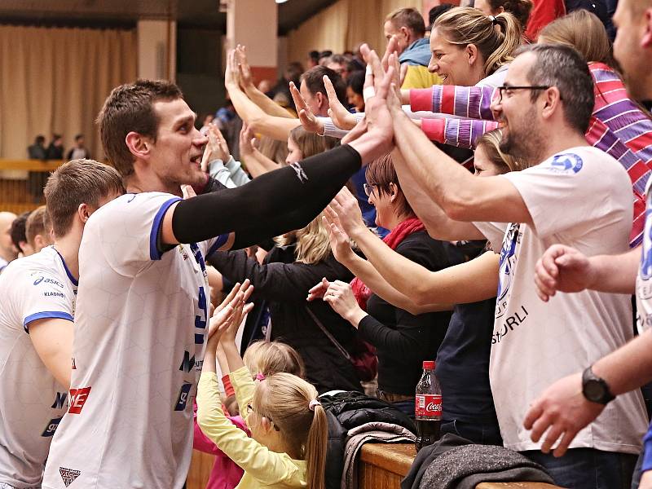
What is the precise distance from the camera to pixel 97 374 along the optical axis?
498 centimetres

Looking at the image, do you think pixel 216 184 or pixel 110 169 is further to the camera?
pixel 216 184

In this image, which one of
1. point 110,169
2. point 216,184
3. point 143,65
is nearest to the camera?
point 110,169

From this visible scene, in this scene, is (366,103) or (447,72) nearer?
(366,103)

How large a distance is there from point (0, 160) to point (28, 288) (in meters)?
28.3

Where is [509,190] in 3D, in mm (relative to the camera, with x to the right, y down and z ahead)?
(415, -122, 4387)

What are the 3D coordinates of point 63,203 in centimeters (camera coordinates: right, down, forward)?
(-86, -13, 634)

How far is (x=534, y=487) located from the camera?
14.9 ft

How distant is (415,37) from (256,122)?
9.59 ft

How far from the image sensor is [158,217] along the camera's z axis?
4715 millimetres

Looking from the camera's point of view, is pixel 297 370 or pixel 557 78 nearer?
pixel 557 78

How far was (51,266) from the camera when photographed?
6387mm

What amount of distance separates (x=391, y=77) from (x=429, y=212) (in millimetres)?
766

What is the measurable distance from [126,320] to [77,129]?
31.3m

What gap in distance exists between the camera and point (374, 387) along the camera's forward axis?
8.69 metres

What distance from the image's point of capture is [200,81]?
34031 mm

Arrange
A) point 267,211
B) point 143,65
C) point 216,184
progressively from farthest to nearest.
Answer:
point 143,65 → point 216,184 → point 267,211

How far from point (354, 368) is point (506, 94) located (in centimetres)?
328

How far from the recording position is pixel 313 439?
6391 mm

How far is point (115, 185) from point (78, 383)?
1514mm

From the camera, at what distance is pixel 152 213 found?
187 inches

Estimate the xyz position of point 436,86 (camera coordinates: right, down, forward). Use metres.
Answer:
(0.37, -0.53, 6.47)

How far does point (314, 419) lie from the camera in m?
6.38
